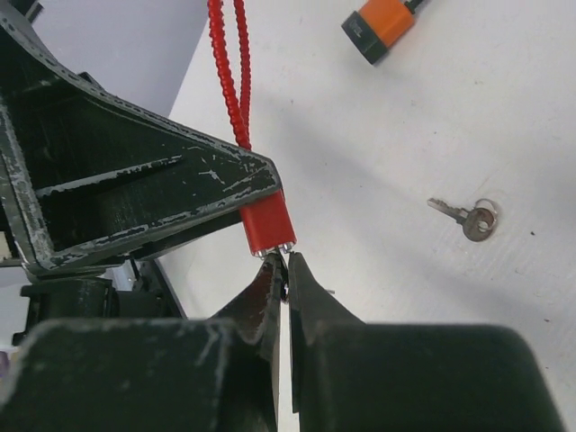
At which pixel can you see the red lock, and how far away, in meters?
(268, 223), 0.137 meters

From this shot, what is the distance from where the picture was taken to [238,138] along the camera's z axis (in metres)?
0.139

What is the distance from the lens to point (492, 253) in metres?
0.191

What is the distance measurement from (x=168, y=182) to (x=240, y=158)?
28mm

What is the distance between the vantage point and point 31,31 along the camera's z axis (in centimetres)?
13.3

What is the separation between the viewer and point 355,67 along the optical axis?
0.291 m

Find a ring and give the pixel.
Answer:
(487,203)

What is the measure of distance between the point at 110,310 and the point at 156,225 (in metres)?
0.338

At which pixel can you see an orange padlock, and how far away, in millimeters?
(382,23), 253 millimeters

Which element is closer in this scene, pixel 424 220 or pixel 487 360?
pixel 487 360

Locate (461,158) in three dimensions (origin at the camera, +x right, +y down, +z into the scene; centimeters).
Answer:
(10.5, -3.7, 21.4)

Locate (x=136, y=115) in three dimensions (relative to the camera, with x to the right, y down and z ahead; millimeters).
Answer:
(-55, -37, 125)

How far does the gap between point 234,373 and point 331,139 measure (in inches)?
10.85

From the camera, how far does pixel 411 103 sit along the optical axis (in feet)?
0.807

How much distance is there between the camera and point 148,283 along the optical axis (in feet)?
1.601

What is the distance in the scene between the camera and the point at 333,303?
91 mm

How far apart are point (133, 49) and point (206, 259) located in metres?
0.403

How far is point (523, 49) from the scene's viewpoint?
0.199 meters

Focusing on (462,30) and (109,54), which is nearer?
(462,30)

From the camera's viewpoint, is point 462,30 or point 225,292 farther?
point 225,292
